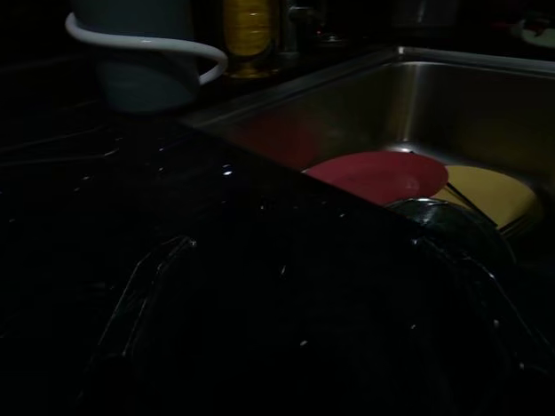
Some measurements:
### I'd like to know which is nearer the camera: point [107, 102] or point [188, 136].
Point [188, 136]

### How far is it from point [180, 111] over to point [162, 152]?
Approx. 11.1 cm

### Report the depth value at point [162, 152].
Approx. 29.8 cm

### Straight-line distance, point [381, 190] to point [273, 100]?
Approx. 20.2 cm

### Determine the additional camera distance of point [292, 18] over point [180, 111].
Approx. 12.4 cm

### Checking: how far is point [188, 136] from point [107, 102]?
Approx. 14.0 cm

